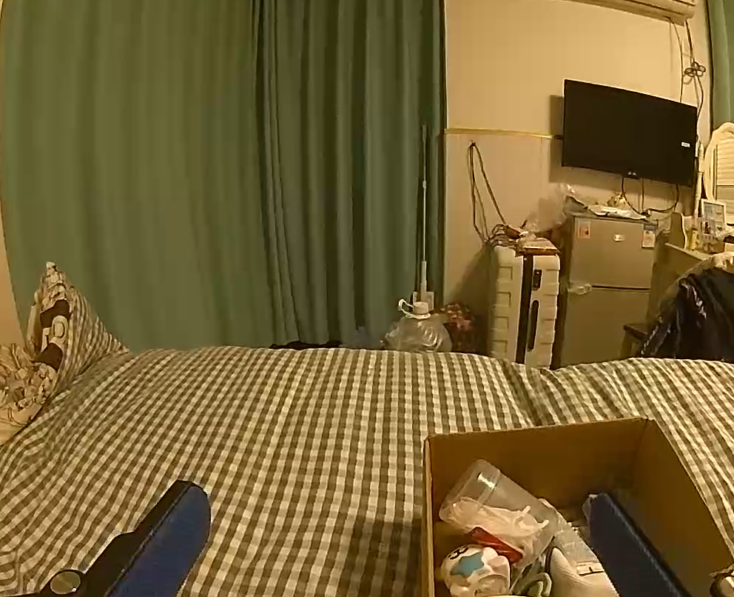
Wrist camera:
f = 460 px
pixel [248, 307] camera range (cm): 217.5
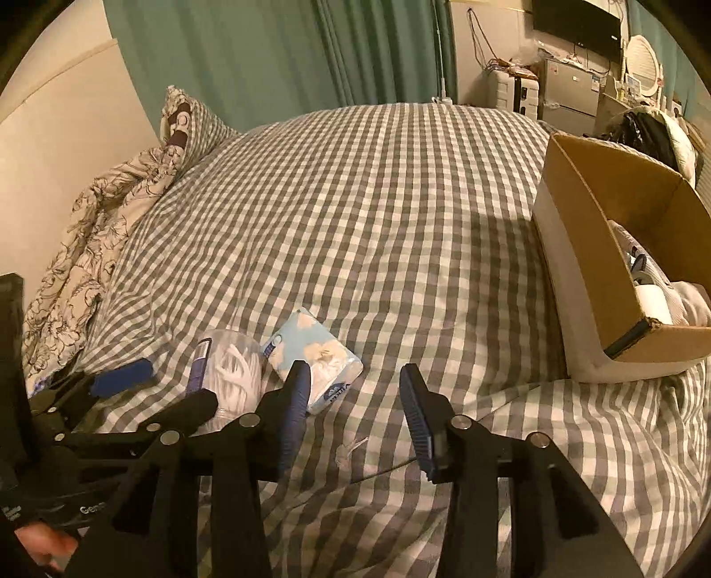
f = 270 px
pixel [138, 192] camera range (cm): 36.4
